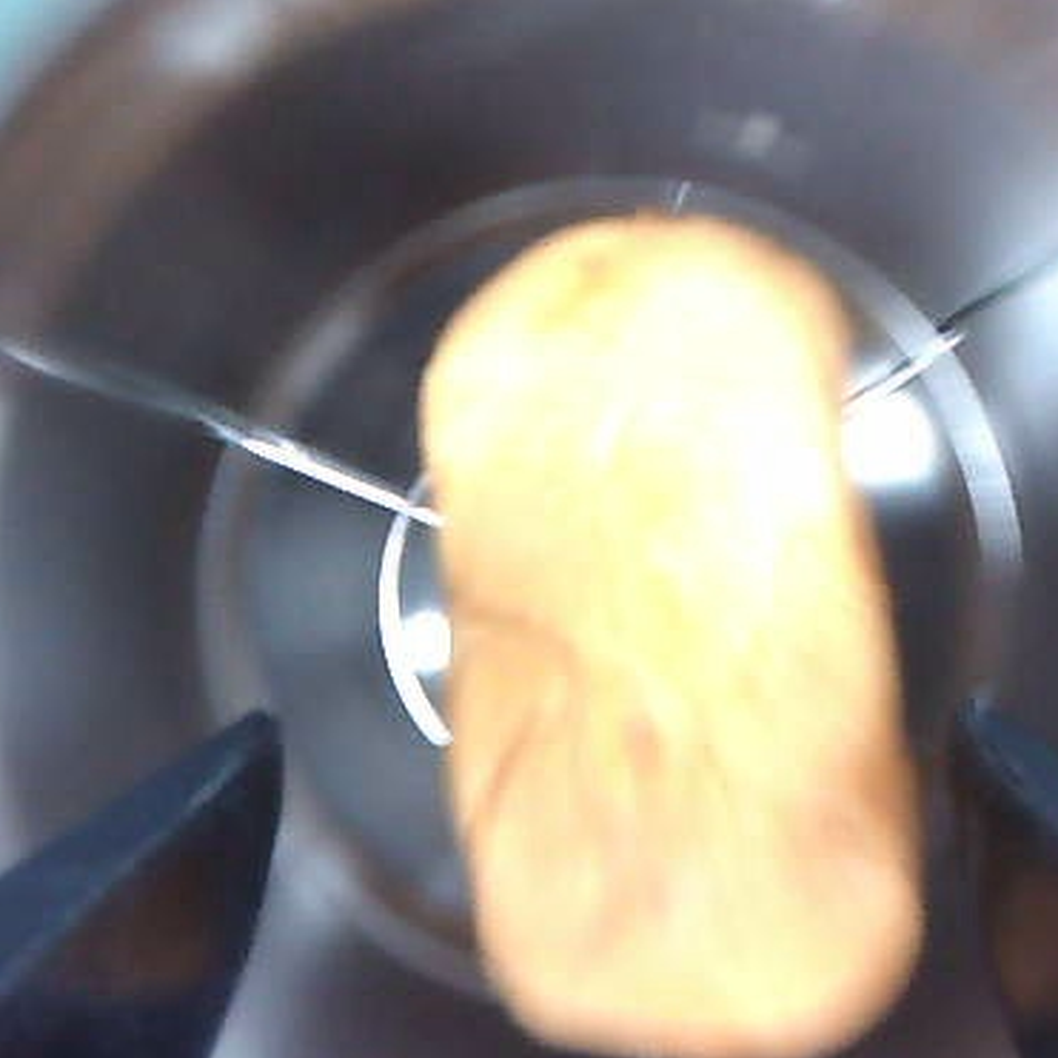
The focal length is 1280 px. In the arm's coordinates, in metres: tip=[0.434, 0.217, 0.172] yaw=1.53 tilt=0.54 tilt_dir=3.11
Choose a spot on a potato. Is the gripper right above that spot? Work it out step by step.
Potato: at (663, 620)
Going straight down, the gripper lands at: (622, 750)
Gap right in the picture ≈ 0.004 m
Gap up in the picture ≈ 0.012 m
Picture right, in the arm's axes = (cos(yaw), sin(yaw)) = (cos(1.53), sin(1.53)) = (0.041, 0.999)
Picture up, in the arm's axes = (-sin(yaw), cos(yaw)) = (-0.999, 0.041)
Move = gap right · picture right + gap up · picture up = 0.004 · (0.041, 0.999) + 0.012 · (-0.999, 0.041) = (-0.012, 0.004) m
New position = tip + move = (0.434, 0.217) + (-0.012, 0.004) = (0.422, 0.221) m
Length of the move = √((-0.012)² + 0.004²) = 0.013 m
Lined up (within 0.02 m)? 0.013 < 0.02, so yes
